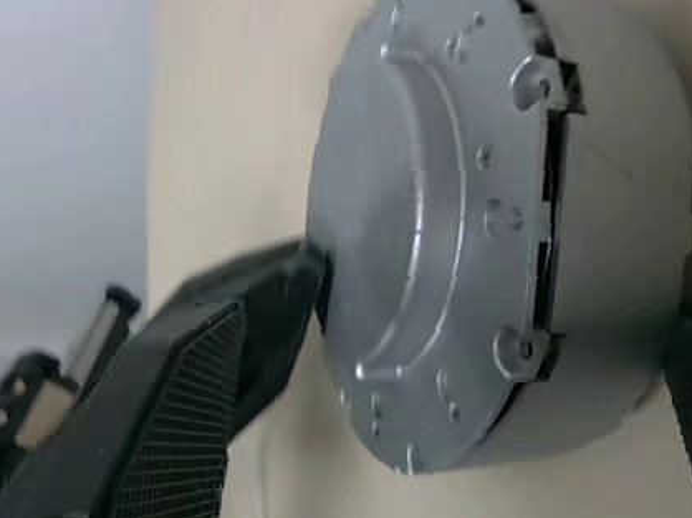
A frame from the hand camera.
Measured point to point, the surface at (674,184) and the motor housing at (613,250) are 0.5 inches apart.
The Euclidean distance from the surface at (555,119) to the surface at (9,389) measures 5.7 inches.
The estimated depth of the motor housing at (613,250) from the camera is 3.1 inches.
